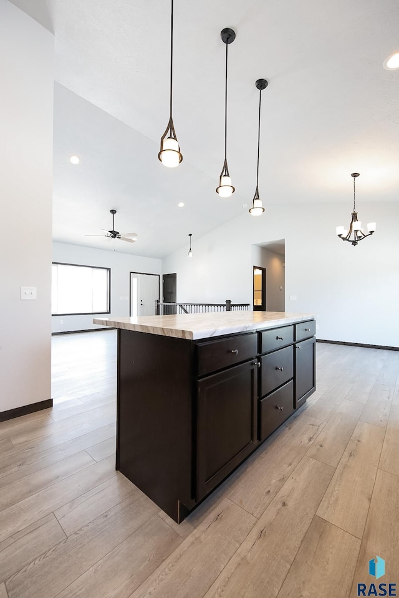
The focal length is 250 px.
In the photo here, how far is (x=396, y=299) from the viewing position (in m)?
5.15

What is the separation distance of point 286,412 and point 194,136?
152 inches

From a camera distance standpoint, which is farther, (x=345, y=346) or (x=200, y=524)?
(x=345, y=346)

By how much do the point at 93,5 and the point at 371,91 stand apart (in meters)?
2.55

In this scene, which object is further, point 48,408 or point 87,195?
point 87,195

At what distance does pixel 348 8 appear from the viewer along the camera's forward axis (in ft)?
5.78

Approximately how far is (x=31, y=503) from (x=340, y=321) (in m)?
6.20

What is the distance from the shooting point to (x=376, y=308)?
17.6ft

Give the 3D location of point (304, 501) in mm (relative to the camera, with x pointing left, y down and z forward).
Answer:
(-556, 1073, 1312)

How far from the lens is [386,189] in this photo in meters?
4.48

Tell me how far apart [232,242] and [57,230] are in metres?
5.02

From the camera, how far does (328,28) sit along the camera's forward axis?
1.90m

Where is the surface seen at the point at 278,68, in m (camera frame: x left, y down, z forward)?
(-0.73, -2.14, 2.30)

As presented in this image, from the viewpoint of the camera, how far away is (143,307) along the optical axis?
9453 millimetres

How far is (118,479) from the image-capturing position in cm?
147

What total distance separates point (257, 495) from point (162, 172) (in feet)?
17.6

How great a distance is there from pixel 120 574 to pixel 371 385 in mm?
3220

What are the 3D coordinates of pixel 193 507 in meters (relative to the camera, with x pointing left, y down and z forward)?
(0.03, 0.98, 1.16)

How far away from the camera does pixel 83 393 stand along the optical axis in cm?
279

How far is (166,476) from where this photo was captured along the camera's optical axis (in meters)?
1.23

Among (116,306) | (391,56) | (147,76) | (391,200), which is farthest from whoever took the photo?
(116,306)

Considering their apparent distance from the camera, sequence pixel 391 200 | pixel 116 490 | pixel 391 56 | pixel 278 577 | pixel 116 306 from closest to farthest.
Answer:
pixel 278 577 → pixel 116 490 → pixel 391 56 → pixel 391 200 → pixel 116 306

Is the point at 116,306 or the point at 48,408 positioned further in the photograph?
the point at 116,306
